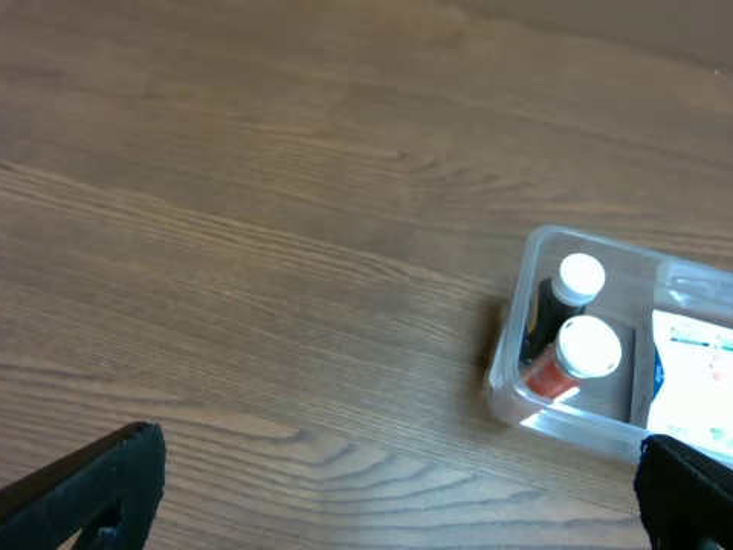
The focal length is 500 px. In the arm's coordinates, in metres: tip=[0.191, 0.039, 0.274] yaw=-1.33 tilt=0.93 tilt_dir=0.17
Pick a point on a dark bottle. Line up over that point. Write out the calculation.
Dark bottle: at (565, 292)
Where the gripper would land: (358, 507)
Error right in the picture ≈ 0.124 m
Error up in the picture ≈ 0.123 m
Picture right, in the arm's axes = (cos(yaw), sin(yaw)) = (cos(-1.33), sin(-1.33)) = (0.238, -0.971)
Picture up, in the arm's axes = (-sin(yaw), cos(yaw)) = (0.971, 0.238)
Move = error right × picture right + error up × picture up = 0.124 × (0.238, -0.971) + 0.123 × (0.971, 0.238) = (0.149, -0.091) m
Target = tip + move = (0.191, 0.039) + (0.149, -0.091) = (0.340, -0.052) m
Length of the move = √(0.149² + (-0.091)²) = 0.175 m
Already lined up (within 0.02 m)? 0.175 ≥ 0.02, so no
